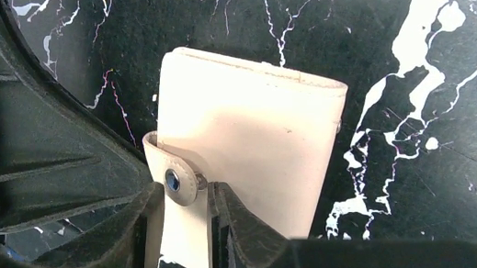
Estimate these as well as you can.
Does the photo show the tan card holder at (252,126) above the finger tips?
yes
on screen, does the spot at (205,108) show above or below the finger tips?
above
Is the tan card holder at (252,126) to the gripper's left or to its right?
right
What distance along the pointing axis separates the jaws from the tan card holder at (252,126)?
0.5 in
